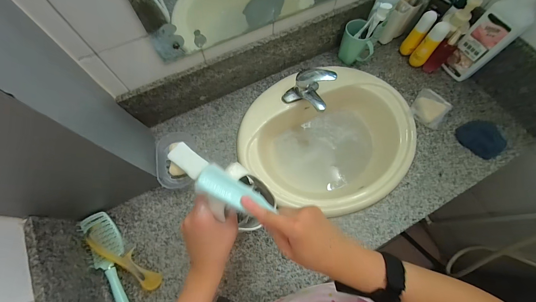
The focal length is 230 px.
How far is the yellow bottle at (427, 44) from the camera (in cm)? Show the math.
Endpoints: (447, 22), (411, 66)
Physical size ≈ 17.7 cm
Size in the image = √((447 - 411)² + (66 - 22)²) = 57 px
Depth = focal length · physical size / size in the image = 230 · 17.7 / 57 = 71.4 cm
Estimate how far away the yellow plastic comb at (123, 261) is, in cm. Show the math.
Endpoints: (88, 236), (158, 288)
Physical size ≈ 20.5 cm
Size in the image = √((158 - 88)² + (288 - 236)²) = 87 px
Depth = focal length · physical size / size in the image = 230 · 20.5 / 87 = 54.2 cm
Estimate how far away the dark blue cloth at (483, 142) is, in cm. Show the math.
Endpoints: (469, 121), (493, 158)
Physical size ≈ 12.8 cm
Size in the image = √((493 - 469)² + (158 - 121)²) = 44 px
Depth = focal length · physical size / size in the image = 230 · 12.8 / 44 = 66.9 cm
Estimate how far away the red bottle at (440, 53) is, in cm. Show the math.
Endpoints: (461, 30), (424, 72)
Physical size ≈ 16.8 cm
Size in the image = √((461 - 424)² + (72 - 30)²) = 56 px
Depth = focal length · physical size / size in the image = 230 · 16.8 / 56 = 69.0 cm
